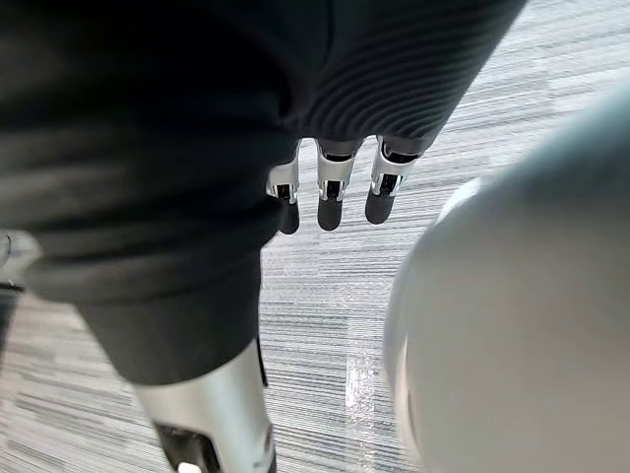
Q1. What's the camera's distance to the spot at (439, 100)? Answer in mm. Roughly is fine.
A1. approximately 78 mm

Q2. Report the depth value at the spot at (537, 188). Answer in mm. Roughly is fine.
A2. approximately 144 mm

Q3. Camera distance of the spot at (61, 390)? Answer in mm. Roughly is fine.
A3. approximately 860 mm

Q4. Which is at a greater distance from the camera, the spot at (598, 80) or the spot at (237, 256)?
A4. the spot at (598, 80)

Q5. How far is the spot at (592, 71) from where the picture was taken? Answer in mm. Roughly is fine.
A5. approximately 530 mm

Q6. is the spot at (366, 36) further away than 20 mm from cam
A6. yes

